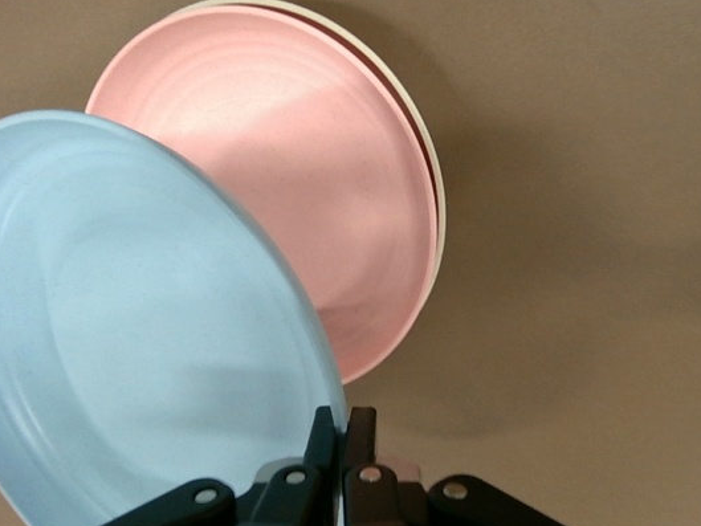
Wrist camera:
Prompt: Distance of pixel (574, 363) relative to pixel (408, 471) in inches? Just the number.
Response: 6.6

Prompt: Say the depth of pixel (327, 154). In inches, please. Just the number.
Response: 9.8

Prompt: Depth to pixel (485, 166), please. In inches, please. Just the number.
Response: 9.6

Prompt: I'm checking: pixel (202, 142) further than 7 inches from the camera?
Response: yes

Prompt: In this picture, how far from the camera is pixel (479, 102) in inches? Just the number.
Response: 9.2

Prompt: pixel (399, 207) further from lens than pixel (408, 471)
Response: yes

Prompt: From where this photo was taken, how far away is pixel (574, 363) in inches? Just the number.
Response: 10.4

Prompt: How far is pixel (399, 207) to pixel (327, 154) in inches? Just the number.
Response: 1.7

